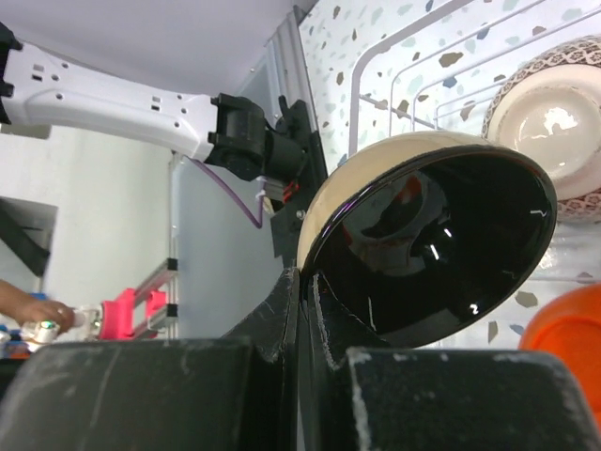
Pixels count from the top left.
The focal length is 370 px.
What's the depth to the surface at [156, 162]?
Around 258.2 centimetres.
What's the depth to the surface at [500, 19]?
Around 30.8 centimetres.
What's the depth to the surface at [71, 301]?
Around 206.4 centimetres.
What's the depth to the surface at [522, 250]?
Around 16.3 centimetres.
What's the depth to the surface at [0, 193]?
Around 202.4 centimetres.
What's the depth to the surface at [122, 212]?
Around 234.8 centimetres.
